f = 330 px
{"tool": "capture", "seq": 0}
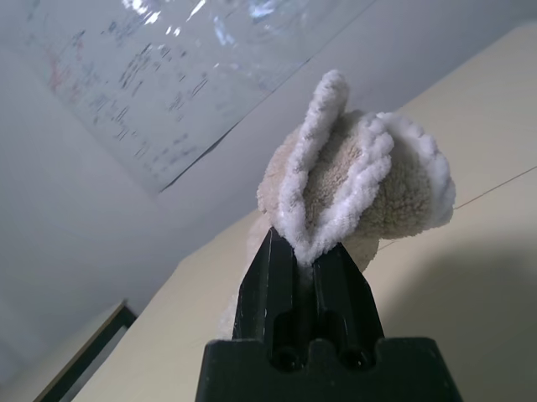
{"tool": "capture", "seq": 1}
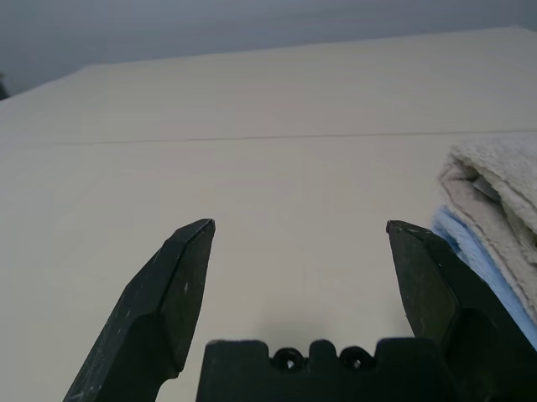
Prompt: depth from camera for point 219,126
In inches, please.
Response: 18.7 inches

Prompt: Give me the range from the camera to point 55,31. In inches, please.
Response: 38.8 inches

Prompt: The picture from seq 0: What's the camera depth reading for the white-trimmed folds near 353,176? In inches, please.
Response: 4.3 inches

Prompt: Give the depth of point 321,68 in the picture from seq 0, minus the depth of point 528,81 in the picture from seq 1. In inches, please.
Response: 25.1 inches

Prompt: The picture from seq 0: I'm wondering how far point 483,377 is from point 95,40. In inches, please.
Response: 60.8 inches

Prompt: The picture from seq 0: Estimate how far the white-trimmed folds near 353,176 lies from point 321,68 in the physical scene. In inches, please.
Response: 44.3 inches

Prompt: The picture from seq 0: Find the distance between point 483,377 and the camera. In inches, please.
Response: 7.3 inches

